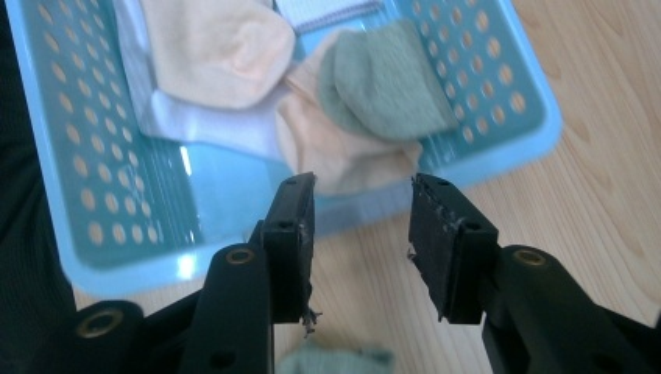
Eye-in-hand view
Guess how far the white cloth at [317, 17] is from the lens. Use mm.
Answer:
Around 227 mm.
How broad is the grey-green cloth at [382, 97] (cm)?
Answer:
I'd estimate 7.2 cm.
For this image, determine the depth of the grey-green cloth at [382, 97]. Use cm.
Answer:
Around 19.6 cm.
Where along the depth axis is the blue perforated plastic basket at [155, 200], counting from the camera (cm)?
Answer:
20.0 cm from the camera.
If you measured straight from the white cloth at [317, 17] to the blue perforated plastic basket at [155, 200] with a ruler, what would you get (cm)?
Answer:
Just about 15.7 cm.
